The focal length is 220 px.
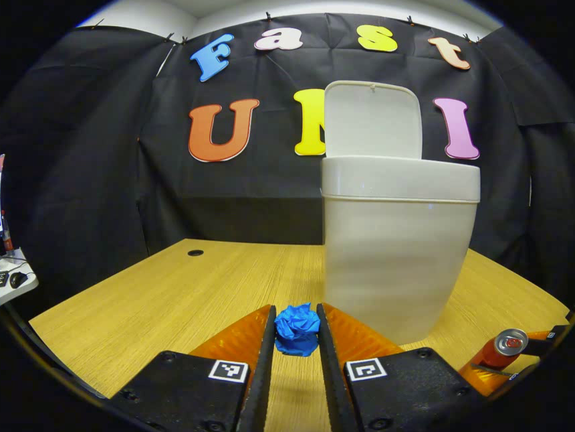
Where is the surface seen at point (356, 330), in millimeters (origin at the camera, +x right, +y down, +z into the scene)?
(36, 70, 96)

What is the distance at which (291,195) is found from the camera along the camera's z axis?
0.72 m

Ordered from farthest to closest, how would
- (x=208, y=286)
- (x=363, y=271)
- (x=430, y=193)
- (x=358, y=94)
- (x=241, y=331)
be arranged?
(x=208, y=286)
(x=358, y=94)
(x=363, y=271)
(x=430, y=193)
(x=241, y=331)

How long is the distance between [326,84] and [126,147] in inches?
33.20

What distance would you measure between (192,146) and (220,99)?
246 mm

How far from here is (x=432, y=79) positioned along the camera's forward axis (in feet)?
1.76

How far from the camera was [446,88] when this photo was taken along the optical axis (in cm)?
52.7

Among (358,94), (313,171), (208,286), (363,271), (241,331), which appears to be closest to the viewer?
(241,331)

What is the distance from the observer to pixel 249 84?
0.69 metres

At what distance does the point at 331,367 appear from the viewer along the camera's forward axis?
6.6cm

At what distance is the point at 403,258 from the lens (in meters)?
0.19

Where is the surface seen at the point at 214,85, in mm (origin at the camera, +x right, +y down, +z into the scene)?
(-316, -621, 703)

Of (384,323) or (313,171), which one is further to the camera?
(313,171)

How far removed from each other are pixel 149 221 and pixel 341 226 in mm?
870

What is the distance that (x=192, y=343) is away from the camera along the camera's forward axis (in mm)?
253

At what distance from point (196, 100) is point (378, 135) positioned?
2.569ft

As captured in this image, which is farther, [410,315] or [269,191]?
[269,191]

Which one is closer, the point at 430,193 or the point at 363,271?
the point at 430,193

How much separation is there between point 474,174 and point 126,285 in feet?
2.20

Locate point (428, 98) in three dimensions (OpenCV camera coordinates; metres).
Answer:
(0.531, -0.517, 0.564)

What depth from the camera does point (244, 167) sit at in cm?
73.9

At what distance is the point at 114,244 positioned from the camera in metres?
0.64

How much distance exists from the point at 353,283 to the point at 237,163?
0.66 m
